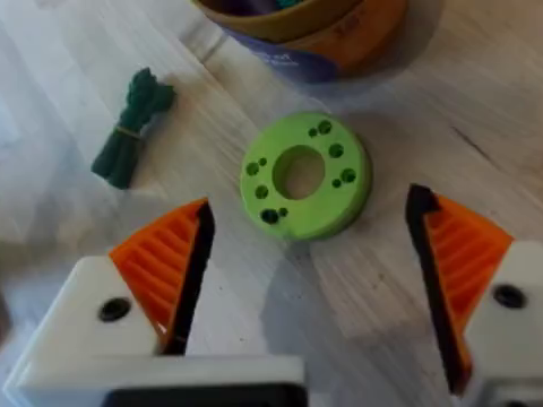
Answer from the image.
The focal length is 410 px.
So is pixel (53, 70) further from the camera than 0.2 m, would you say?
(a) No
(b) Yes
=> b
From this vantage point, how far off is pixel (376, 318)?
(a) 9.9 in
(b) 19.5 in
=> a
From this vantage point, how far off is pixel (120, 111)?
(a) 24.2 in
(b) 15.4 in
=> b
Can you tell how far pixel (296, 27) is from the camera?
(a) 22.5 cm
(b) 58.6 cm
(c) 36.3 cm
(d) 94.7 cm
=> a
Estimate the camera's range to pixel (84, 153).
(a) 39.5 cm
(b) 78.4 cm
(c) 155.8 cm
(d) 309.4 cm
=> a
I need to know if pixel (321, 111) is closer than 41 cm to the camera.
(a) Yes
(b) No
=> a
